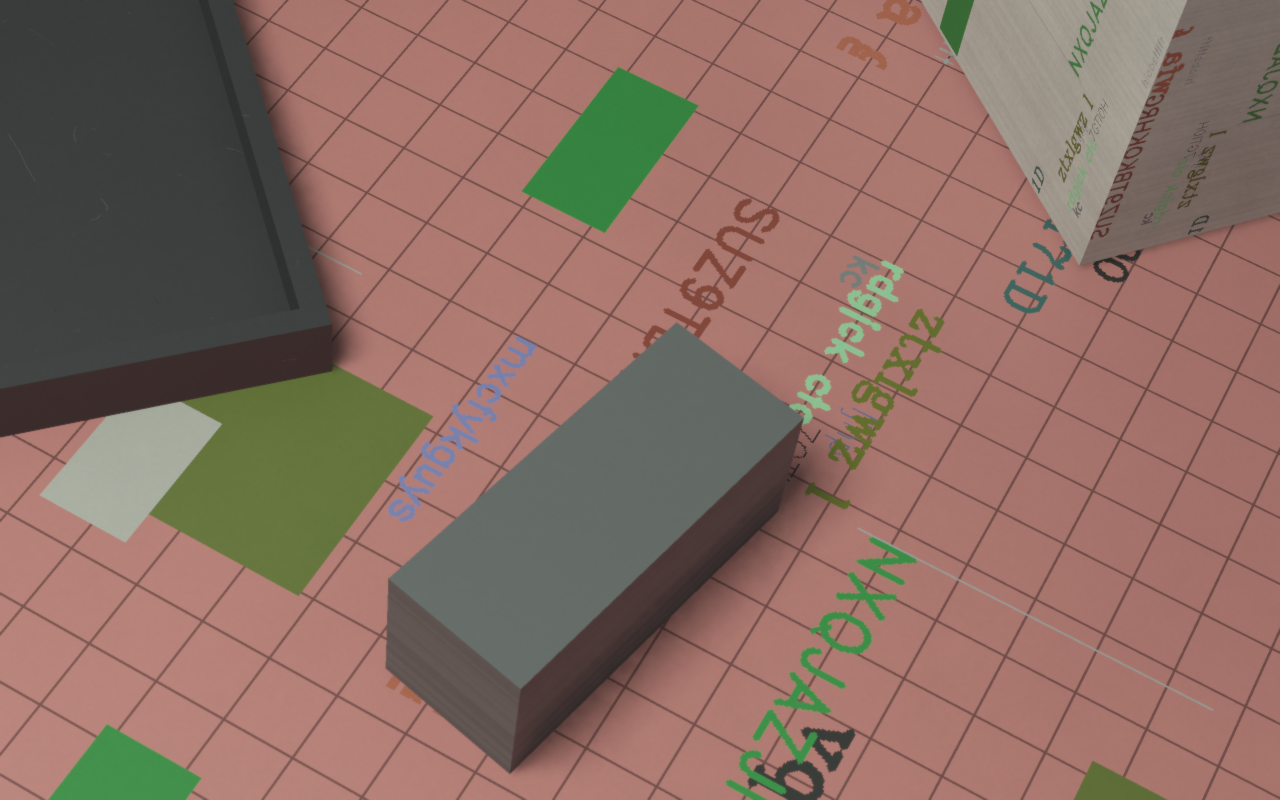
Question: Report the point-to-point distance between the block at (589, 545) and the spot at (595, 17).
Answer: Around 13.0 cm.

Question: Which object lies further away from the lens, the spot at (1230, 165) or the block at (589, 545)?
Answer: The spot at (1230, 165) is further.

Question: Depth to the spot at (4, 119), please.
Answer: Estimated at 40.7 cm.

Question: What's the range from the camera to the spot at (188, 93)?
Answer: Its depth is about 41.4 cm.

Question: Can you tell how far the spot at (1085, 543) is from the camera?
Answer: It's 38.4 cm away.

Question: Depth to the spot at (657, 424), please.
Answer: I'd estimate 35.7 cm.

